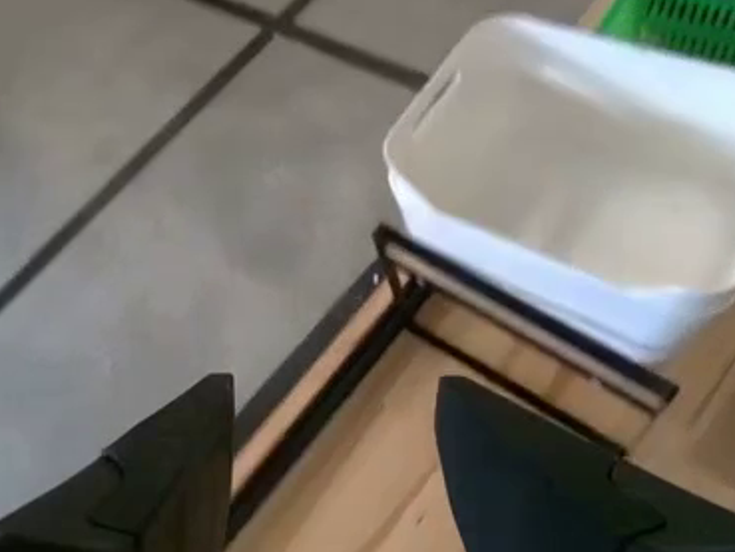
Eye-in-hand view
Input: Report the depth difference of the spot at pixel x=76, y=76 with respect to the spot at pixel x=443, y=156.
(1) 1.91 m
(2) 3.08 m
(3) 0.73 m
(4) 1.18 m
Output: (1)
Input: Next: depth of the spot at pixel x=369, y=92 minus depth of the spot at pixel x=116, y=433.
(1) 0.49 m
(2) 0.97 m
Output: (1)
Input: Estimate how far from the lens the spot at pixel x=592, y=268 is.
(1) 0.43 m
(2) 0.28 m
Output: (1)
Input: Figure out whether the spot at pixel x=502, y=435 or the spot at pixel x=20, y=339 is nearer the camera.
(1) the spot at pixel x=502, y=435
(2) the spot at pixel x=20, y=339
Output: (1)
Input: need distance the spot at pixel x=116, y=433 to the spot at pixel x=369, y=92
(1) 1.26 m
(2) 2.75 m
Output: (1)
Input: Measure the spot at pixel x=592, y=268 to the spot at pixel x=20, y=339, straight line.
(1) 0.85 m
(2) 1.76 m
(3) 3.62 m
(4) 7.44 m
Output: (2)
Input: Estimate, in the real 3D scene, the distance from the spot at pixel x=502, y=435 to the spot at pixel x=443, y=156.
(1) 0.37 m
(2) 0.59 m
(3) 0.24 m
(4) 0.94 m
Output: (1)
